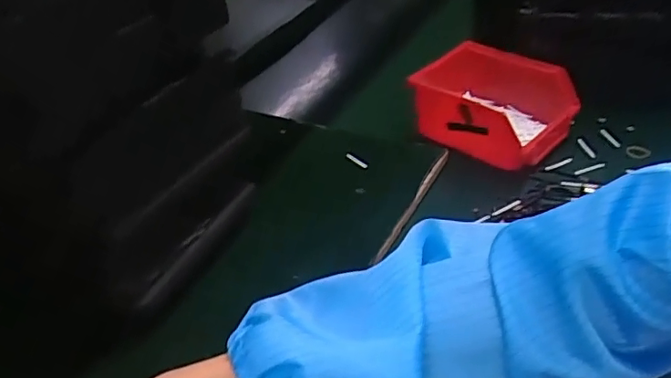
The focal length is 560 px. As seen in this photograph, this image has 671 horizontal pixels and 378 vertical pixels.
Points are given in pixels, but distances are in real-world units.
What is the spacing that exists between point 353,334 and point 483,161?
329 millimetres

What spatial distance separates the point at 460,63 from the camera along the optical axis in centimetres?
60.9

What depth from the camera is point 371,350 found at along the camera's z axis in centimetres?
28.1

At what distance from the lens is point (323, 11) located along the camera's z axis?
103.5 cm

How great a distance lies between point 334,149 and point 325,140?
0.055 feet

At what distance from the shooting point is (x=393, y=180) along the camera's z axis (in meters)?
0.56

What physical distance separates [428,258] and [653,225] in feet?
0.46

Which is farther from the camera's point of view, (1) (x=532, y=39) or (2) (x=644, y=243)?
(1) (x=532, y=39)

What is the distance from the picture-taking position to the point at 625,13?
1.801 feet

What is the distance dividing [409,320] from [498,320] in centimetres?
4.8

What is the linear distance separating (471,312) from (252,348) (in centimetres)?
11.8

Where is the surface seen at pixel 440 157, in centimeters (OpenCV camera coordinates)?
(10.6, -3.2, 56.2)

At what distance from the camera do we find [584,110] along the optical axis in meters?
0.61

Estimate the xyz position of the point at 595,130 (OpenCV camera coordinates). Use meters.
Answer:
(0.284, -0.064, 0.610)

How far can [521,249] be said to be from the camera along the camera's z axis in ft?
0.97

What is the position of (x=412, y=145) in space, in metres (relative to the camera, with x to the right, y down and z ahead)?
(0.080, -0.045, 0.577)

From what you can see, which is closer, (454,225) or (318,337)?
(318,337)

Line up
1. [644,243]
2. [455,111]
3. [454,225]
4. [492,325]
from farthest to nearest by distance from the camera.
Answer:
[455,111] > [454,225] > [492,325] > [644,243]

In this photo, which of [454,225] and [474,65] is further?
[474,65]

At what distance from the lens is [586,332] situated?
0.919 ft

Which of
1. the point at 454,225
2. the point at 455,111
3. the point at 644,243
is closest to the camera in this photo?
the point at 644,243

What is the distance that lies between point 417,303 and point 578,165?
0.33 metres

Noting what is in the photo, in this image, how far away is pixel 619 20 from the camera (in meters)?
0.55
